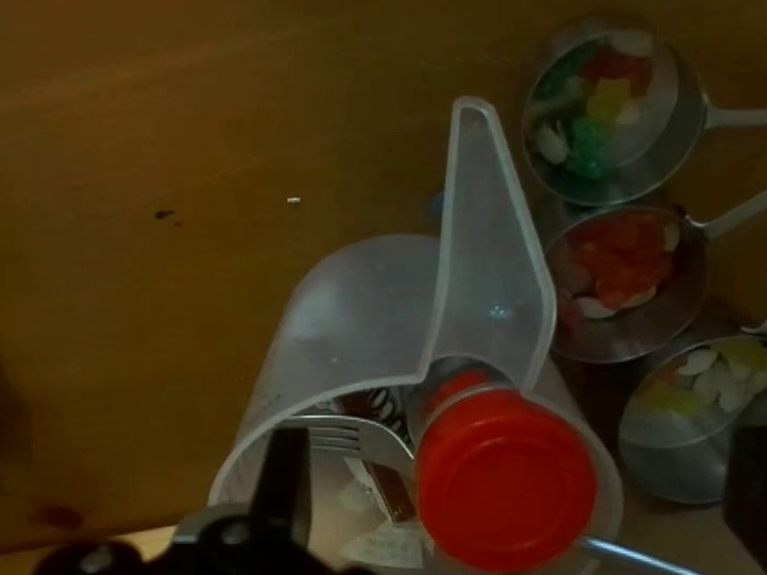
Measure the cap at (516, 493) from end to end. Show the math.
Real size ≈ 5.6 cm
Opposite edges: (421, 437), (581, 532)
Apparent size = √((581 − 421)² + (532 − 437)²) = 186 px
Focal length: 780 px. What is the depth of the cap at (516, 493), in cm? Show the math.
Distance from the camera = focal length × real size ÷ apparent size = 780 × 5.6 ÷ 186 = 23.5 cm
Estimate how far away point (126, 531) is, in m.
0.440
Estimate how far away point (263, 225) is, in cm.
33.0
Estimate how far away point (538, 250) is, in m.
0.247
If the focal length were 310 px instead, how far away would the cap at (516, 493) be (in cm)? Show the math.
Distance from the camera = focal length × real size ÷ apparent size = 310 × 5.6 ÷ 186 = 9.3 cm
